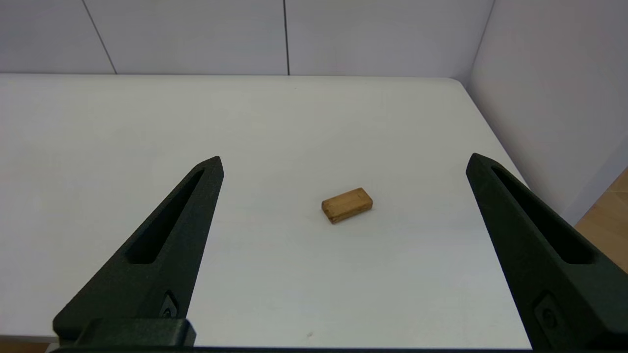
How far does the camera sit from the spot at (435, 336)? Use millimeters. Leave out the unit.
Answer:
295
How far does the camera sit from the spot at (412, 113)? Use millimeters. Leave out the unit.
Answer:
609
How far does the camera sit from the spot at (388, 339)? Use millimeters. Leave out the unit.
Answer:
294
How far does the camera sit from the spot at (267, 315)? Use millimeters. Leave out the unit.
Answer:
312
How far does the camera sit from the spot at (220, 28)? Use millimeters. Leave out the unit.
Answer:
651
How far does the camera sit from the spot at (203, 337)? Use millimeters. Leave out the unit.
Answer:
295
